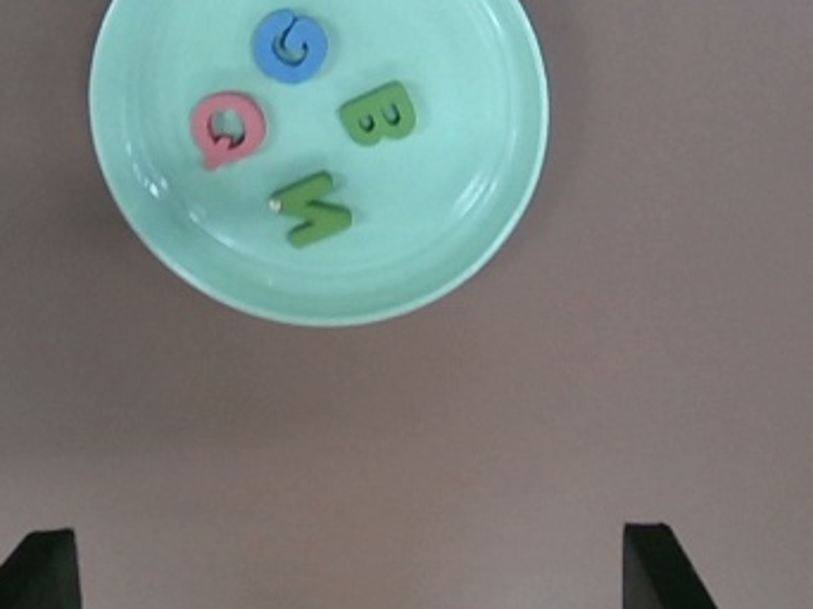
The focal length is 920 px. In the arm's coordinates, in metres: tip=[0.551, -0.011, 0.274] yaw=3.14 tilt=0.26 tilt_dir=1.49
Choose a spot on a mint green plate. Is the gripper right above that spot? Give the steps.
Mint green plate: pixel (414, 10)
Going straight down, the gripper lands at: (392, 117)
Offset right in the image ≈ 0.010 m
Offset up in the image ≈ 0.048 m
Image right, in the arm's axes = (cos(yaw), sin(yaw)) = (cos(3.14), sin(3.14)) = (-1.000, 0.002)
Image up, in the arm's axes = (-sin(yaw), cos(yaw)) = (-0.002, -1.000)
Move = offset right × image right + offset up × image up = 0.010 × (-1.000, 0.002) + 0.048 × (-0.002, -1.000) = (-0.010, -0.048) m
New position = tip + move = (0.551, -0.011) + (-0.010, -0.048) = (0.541, -0.059) m
Distance to move = √((-0.010)² + (-0.048)²) = 0.049 m
Lined up (within 0.02 m)? 0.049 ≥ 0.02, so no
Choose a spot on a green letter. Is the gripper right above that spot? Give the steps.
Green letter: pixel (324, 220)
Going straight down, the gripper lands at: (392, 117)
Offset right in the image ≈ -0.033 m
Offset up in the image ≈ -0.049 m
Image right, in the arm's axes = (cos(yaw), sin(yaw)) = (cos(3.14), sin(3.14)) = (-1.000, 0.002)
Image up, in the arm's axes = (-sin(yaw), cos(yaw)) = (-0.002, -1.000)
Move = offset right × image right + offset up × image up = -0.033 × (-1.000, 0.002) + (-0.049) × (-0.002, -1.000) = (0.033, 0.049) m
New position = tip + move = (0.551, -0.011) + (0.033, 0.049) = (0.584, 0.038) m
Distance to move = √(0.033² + 0.049²) = 0.059 m
Lined up (within 0.02 m)? 0.059 ≥ 0.02, so no
